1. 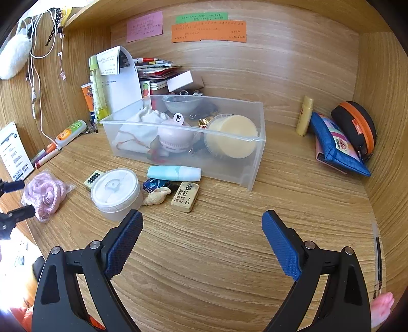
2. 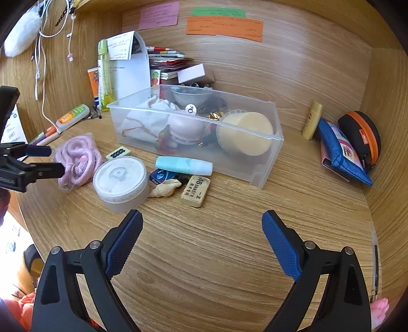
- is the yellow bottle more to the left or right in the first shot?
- Right.
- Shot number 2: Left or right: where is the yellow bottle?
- Right.
